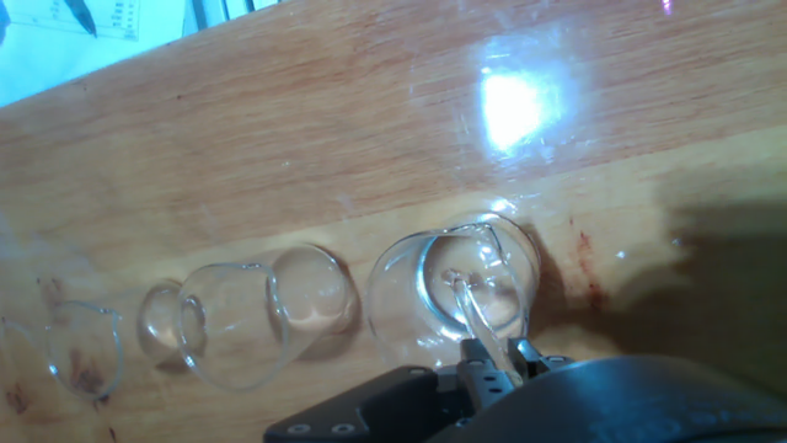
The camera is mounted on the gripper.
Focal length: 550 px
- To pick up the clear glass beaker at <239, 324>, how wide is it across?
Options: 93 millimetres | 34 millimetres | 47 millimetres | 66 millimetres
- 93 millimetres
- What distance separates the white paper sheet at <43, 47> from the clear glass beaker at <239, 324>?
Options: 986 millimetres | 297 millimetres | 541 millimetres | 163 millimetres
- 297 millimetres
